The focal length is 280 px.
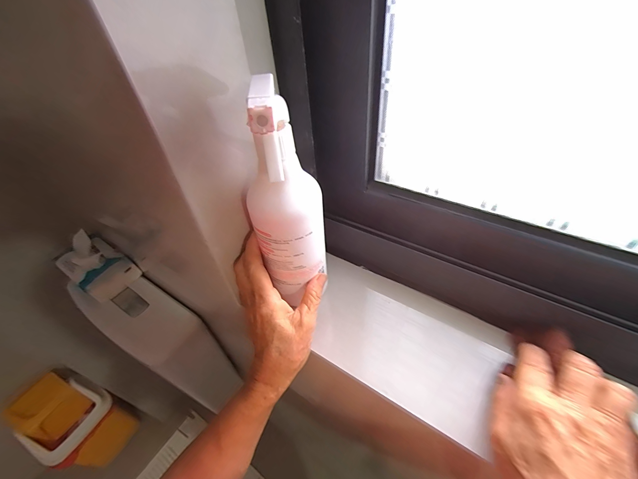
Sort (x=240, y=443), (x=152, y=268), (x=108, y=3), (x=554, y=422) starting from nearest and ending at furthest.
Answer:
(x=108, y=3)
(x=554, y=422)
(x=240, y=443)
(x=152, y=268)

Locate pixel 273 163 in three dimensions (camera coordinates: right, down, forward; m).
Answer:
(-0.030, -0.051, 0.188)

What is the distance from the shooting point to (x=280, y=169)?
7.49 inches

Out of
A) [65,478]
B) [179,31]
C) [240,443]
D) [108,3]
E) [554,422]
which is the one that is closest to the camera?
[108,3]

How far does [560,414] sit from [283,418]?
1.101m

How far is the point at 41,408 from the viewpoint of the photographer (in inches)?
35.78

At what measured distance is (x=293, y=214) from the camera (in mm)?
239

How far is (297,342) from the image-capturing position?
26.6 centimetres

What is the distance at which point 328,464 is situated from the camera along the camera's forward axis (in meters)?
1.017

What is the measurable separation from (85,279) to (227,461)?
45.8 centimetres

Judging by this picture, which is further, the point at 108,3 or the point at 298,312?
the point at 298,312

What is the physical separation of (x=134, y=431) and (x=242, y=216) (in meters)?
1.284

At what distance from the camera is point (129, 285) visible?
23.14 inches

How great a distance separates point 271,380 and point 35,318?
1295mm

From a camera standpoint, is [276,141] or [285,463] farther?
[285,463]

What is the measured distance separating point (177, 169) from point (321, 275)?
0.168 m

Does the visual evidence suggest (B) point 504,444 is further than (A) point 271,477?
No

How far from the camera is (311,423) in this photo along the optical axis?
3.532 feet

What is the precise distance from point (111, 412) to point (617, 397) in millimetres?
1302

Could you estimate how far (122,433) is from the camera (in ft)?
3.418

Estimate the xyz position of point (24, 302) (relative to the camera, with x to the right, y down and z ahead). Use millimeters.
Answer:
(-1082, 231, 1039)

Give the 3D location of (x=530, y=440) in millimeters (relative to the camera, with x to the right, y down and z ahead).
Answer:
(142, 136, 191)

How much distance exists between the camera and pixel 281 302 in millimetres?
273
